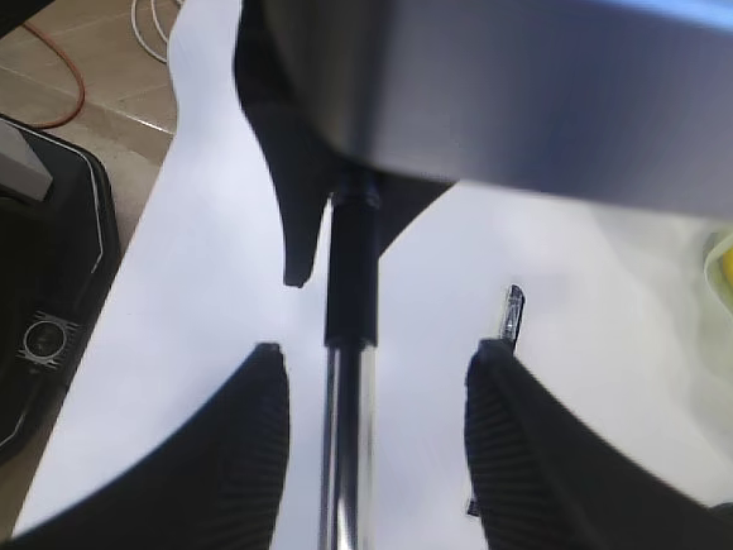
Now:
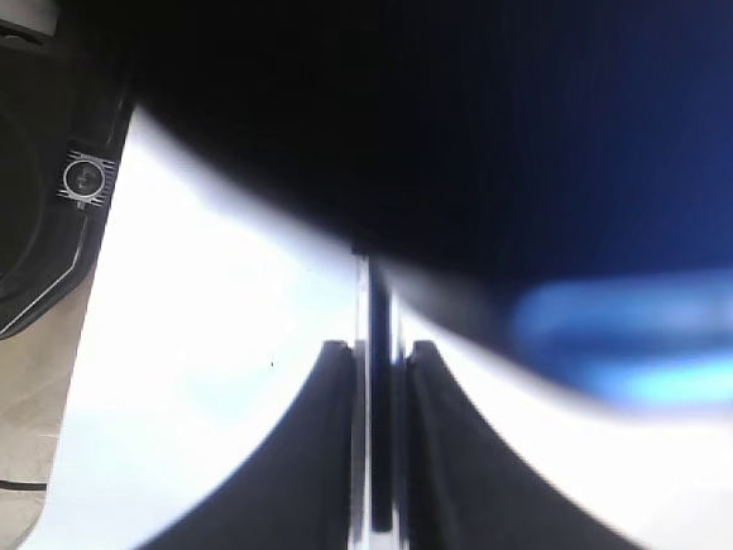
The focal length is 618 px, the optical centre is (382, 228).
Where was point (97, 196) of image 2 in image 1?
[55, 358]
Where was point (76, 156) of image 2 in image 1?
[41, 316]
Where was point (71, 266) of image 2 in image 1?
[13, 431]
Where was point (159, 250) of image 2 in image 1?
[130, 397]
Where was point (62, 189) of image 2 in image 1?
[21, 349]
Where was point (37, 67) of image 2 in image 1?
[21, 229]
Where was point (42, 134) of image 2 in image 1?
[12, 292]
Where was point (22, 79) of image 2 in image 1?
[4, 238]
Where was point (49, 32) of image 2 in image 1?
[38, 197]
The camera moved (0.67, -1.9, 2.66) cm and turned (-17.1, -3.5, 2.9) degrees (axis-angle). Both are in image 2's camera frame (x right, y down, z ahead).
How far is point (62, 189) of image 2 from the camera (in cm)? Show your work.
In image 1: (21, 349)
Lens distortion: small
Corrected for the turn = (21, 349) rotated by (17.1, 3.5, -2.9) degrees = (77, 178)
Parallax in x = 77 - 62 = 15 px
Pixels from centre = 77 - 382 = -305 px
Depth = (focal length * move right - pixels from centre * move ahead) / parallax = (618 * 0.67 - (-305) * 2.66) / 15 = (414.06 - (-811.3)) / 15 = 1225.36 / 15 = 81.7 cm
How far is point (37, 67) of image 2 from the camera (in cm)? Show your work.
In image 1: (21, 229)
Lens distortion: small
Corrected for the turn = (21, 229) rotated by (17.1, 3.5, -2.9) degrees = (53, 60)
Parallax in x = 53 - 37 = 16 px
Pixels from centre = 53 - 382 = -329 px
Depth = (focal length * move right - pixels from centre * move ahead) / parallax = (618 * 0.67 - (-329) * 2.66) / 16 = (414.06 - (-875.14)) / 16 = 1289.2 / 16 = 80.6 cm
